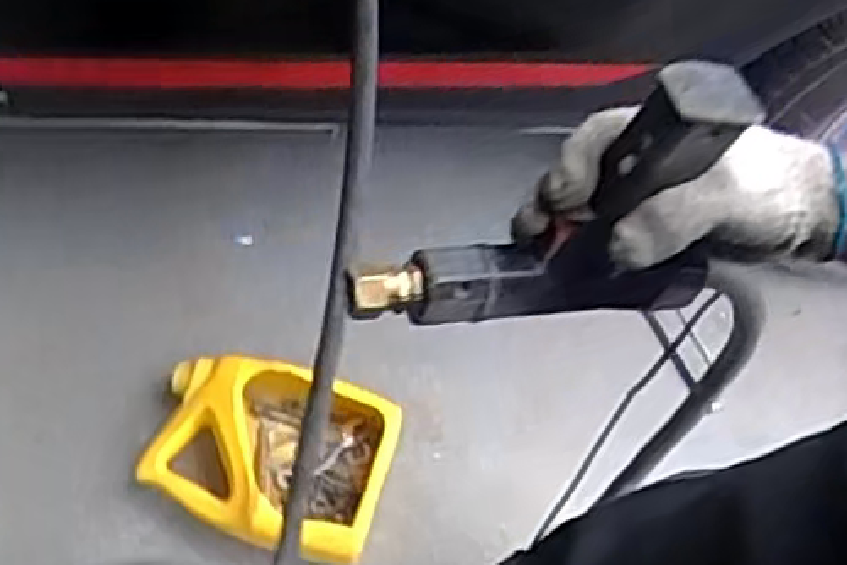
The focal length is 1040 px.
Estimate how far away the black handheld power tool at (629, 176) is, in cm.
51.3
